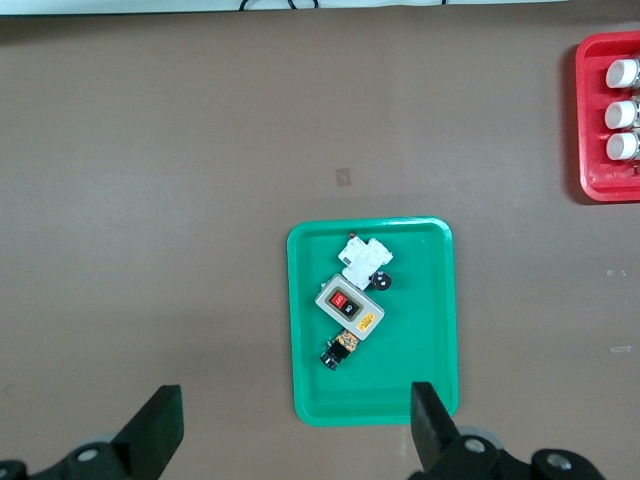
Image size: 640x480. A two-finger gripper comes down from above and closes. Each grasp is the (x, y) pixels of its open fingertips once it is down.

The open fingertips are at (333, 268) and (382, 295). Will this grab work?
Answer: Yes

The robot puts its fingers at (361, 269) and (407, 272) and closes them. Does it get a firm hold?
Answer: No

